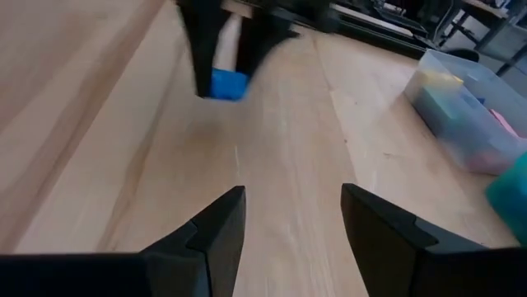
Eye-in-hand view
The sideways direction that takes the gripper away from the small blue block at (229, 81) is right.
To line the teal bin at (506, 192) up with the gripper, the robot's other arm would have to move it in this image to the left.
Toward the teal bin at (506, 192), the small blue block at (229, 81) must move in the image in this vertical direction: down.
